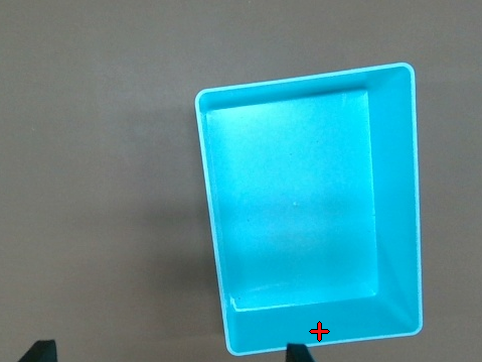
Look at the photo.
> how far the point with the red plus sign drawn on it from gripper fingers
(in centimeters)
The separation between the fingertips and the point with the red plus sign drawn on it measures 39.2 centimetres.
